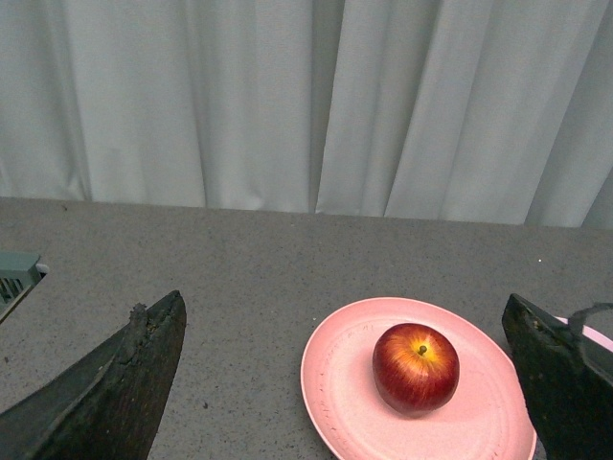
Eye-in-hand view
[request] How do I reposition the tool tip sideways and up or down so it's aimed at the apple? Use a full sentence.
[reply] Before approaching the apple, the arm must first move 0.088 m to the right and 0.200 m down.
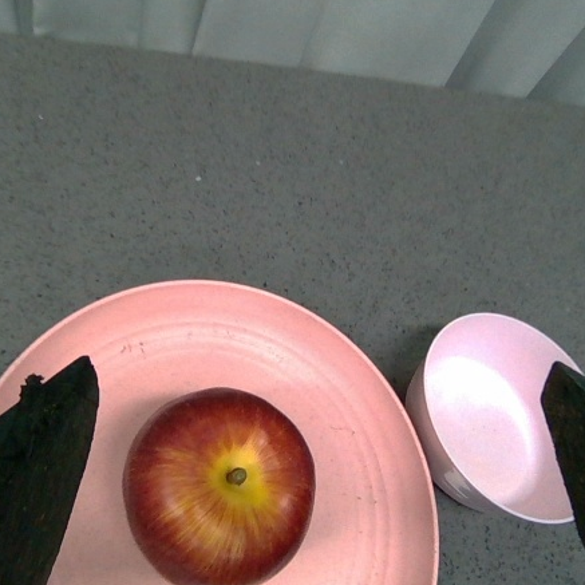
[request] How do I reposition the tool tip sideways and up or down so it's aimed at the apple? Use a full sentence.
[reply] Before approaching the apple, the arm must first move 0.027 m to the left and 0.093 m down.
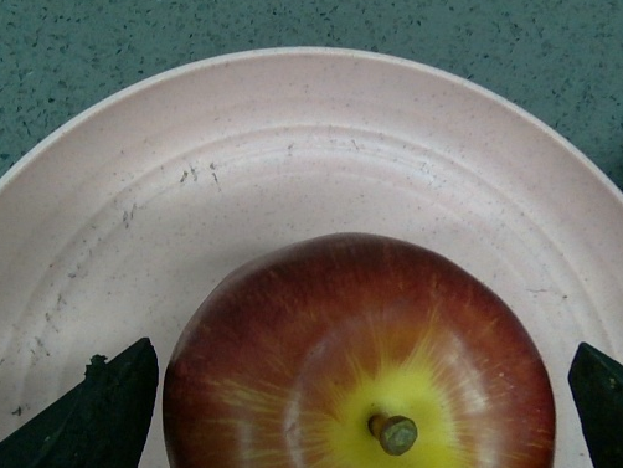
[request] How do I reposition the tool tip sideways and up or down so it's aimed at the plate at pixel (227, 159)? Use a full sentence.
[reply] Before approaching the plate, the arm must first move 0.038 m to the left and 0.017 m up.
